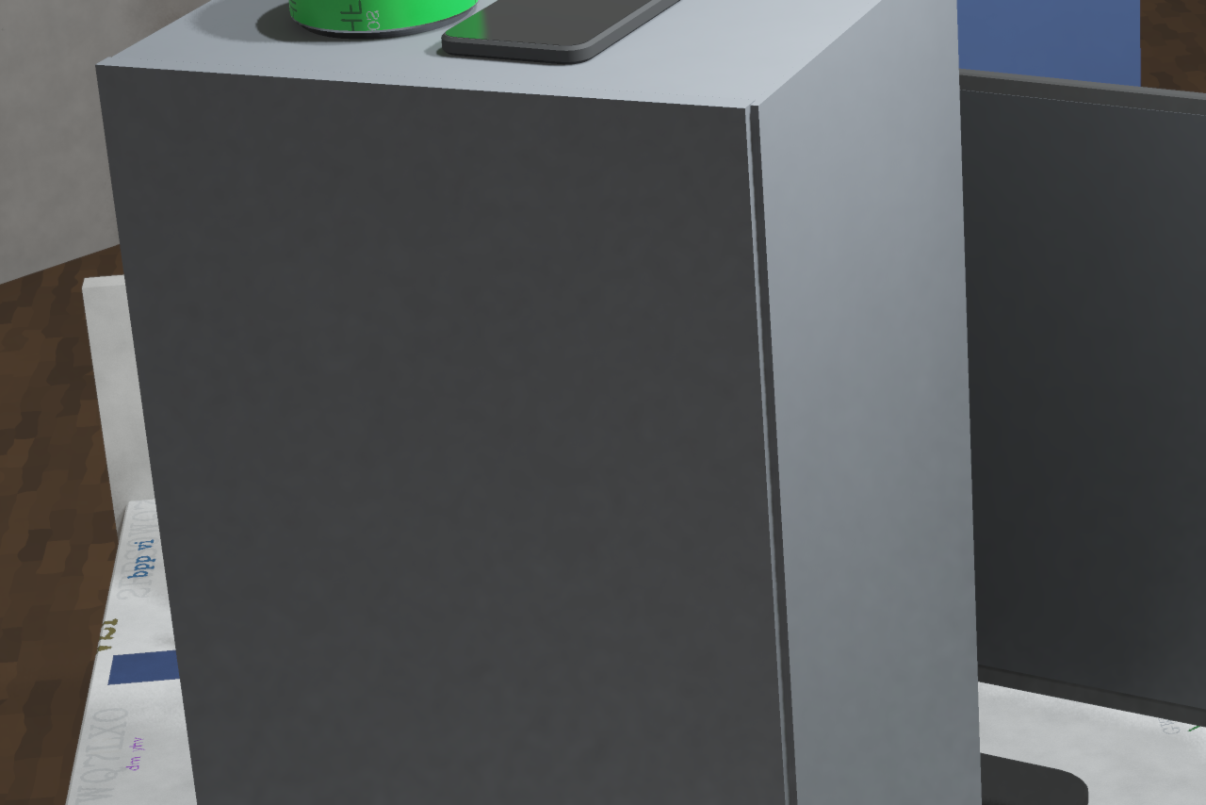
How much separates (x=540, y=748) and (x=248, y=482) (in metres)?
0.178

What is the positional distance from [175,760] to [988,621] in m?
0.539

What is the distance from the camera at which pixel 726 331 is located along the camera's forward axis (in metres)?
1.358

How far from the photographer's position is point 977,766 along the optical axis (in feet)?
5.549

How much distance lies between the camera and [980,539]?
180.1 cm

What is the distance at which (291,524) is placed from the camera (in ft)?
4.888

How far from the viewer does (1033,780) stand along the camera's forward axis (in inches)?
76.01

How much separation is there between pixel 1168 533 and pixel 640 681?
410 millimetres

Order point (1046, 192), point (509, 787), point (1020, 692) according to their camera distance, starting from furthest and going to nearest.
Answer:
1. point (1020, 692)
2. point (1046, 192)
3. point (509, 787)

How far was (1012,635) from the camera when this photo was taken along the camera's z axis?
1814 mm

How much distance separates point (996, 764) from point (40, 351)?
8.964 feet

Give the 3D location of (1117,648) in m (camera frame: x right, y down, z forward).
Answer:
(0.278, 0.133, 1.782)

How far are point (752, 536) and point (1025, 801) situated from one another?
22.61 inches

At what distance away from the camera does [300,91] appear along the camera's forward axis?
1.397 m

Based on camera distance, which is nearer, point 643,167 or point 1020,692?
point 643,167

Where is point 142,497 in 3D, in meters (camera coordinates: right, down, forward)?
(-0.336, 0.069, 2.413)

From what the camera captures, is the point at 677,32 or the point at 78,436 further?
the point at 78,436

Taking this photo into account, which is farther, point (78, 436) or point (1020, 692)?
point (78, 436)

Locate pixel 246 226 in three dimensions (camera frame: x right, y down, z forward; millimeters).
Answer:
(-155, -76, 1436)

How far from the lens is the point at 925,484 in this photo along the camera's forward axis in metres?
1.566

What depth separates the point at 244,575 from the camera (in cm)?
151.3

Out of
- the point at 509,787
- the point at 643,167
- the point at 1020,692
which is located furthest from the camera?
the point at 1020,692

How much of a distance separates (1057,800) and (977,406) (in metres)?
0.273
